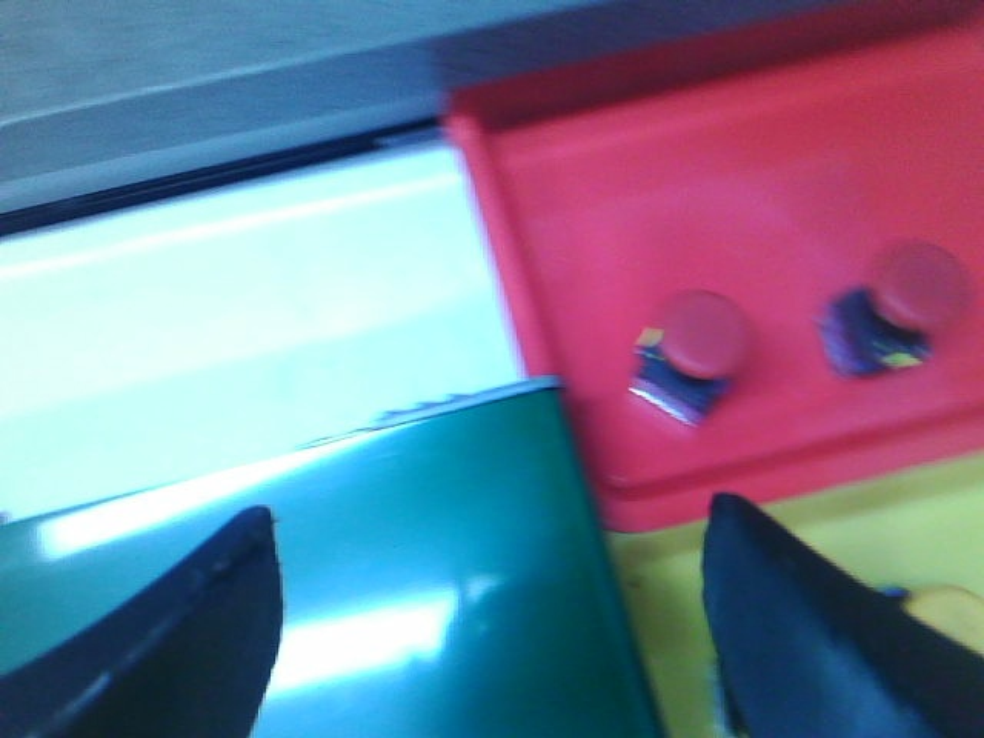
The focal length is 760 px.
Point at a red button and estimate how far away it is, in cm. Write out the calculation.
Pixel: (704, 329)
Endpoints: (665, 332), (750, 338)
Size in the image = √((750 - 665)² + (338 - 332)²) = 85 px
Physical size ≈ 3.4 cm
Depth = focal length · physical size / size in the image = 760 · 3.4 / 85 = 30.4 cm
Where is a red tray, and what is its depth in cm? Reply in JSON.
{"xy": [757, 185], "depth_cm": 41.5}
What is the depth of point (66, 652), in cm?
7.5
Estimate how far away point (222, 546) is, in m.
0.097
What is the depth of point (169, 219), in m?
0.425
